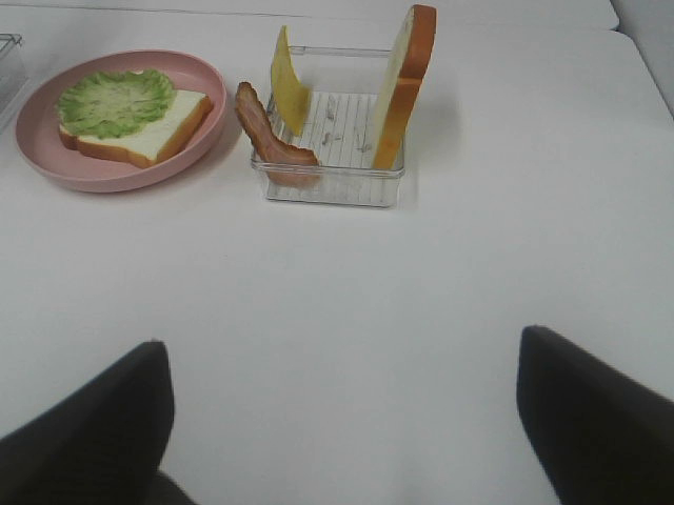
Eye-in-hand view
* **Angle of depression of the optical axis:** 52 deg
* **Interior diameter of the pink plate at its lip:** 19.8 centimeters
